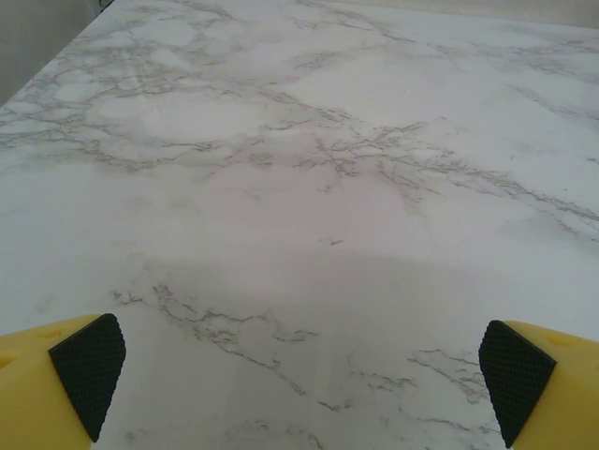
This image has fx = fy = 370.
> Estimate how far from the lens the surface at 504,272 is.
Looks like 182 millimeters.
> whether the surface at 232,404 is farther from the viewer than the surface at 69,366
Answer yes or no.
yes
> How far away does the surface at 342,421 sit from the point where this was shot?
143 millimeters or so.
> Where along the depth axis is the surface at 136,111, counting from the camera?
Somewhere near 252 millimeters.
> From the camera's viewpoint, is the surface at 443,193 closer in than the surface at 170,414? Answer yes or no.
no
